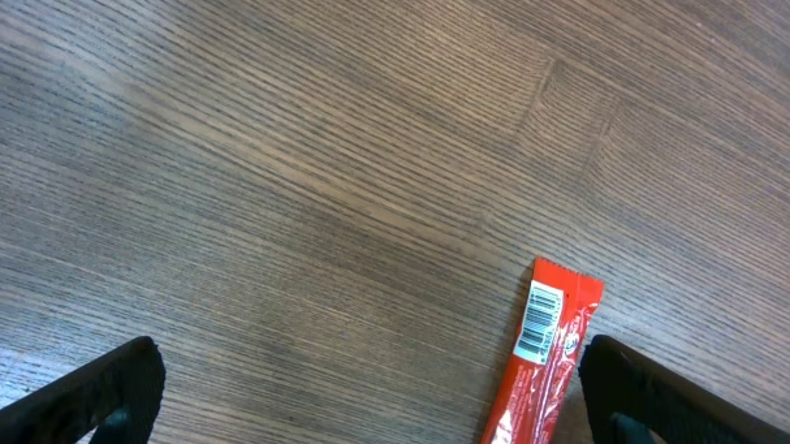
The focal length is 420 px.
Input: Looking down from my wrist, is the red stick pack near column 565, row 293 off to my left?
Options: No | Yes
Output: No
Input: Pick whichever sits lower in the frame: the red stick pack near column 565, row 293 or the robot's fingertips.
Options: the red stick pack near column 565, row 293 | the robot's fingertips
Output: the robot's fingertips
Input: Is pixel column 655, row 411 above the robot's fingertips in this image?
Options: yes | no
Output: no
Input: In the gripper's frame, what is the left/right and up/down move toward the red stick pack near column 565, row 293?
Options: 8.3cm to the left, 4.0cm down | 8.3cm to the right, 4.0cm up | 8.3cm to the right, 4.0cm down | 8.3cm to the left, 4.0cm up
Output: 8.3cm to the right, 4.0cm down
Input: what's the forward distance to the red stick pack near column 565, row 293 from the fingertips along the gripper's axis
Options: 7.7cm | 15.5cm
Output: 7.7cm
